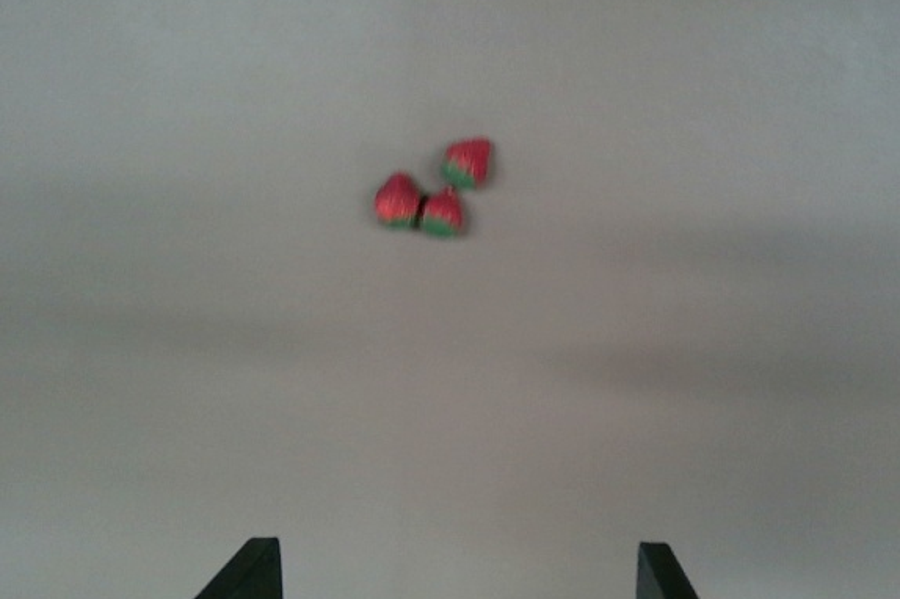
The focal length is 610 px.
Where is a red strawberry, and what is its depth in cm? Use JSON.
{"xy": [464, 165], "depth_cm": 41.4}
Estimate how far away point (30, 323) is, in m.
0.483
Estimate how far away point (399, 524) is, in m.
0.543
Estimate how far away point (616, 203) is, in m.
0.443
